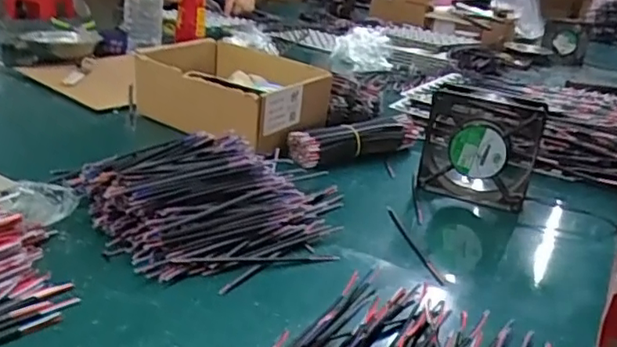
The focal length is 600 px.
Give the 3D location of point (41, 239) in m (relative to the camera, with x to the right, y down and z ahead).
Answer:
(-0.227, 0.056, 0.507)

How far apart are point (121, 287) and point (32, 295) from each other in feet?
0.204

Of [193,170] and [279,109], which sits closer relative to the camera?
[193,170]

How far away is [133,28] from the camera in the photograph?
1.218 metres

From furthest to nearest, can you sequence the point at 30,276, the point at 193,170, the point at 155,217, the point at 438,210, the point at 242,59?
the point at 242,59, the point at 438,210, the point at 193,170, the point at 155,217, the point at 30,276

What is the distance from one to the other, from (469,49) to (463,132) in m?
0.887

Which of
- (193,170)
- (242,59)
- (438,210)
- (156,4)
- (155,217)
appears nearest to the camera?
(155,217)

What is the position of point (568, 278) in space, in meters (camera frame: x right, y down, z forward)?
(0.238, 0.097, 0.546)

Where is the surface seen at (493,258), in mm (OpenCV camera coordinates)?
(177, 81, 570)

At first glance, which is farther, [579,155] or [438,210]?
[579,155]

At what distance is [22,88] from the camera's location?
897 millimetres

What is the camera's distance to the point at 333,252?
1.782ft

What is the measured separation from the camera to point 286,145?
29.68 inches

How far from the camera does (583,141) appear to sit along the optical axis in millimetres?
782

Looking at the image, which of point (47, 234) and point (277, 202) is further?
point (277, 202)

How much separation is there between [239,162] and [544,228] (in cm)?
32.7

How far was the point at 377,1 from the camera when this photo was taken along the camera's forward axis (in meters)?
2.707

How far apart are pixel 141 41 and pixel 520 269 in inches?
37.41

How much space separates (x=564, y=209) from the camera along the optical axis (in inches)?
25.97

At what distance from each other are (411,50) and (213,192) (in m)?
1.072

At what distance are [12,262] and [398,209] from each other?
0.375 meters

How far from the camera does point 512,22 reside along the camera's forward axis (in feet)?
6.512

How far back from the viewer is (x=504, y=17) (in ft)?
6.370
